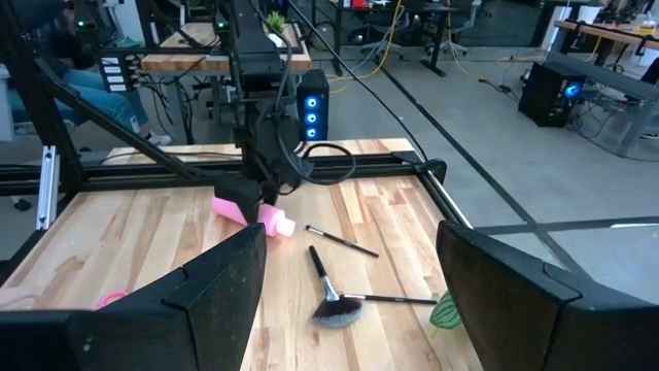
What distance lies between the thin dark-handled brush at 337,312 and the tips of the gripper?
approx 379 mm
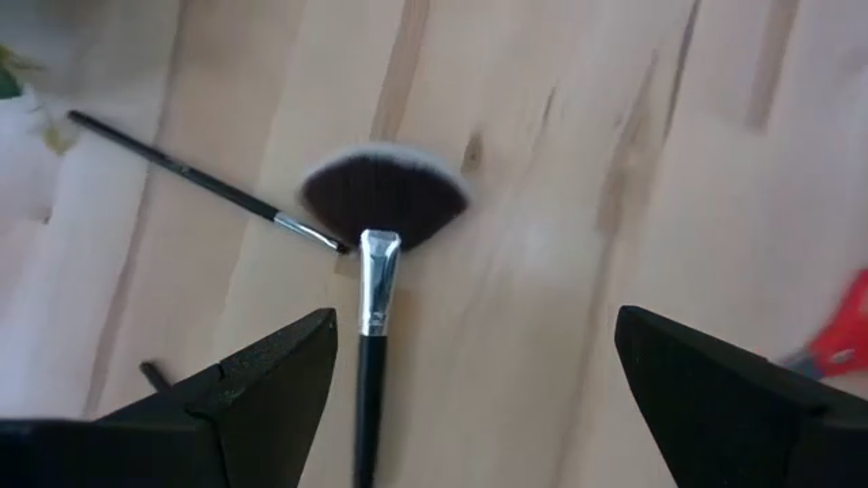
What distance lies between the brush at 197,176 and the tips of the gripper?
approx 154 mm
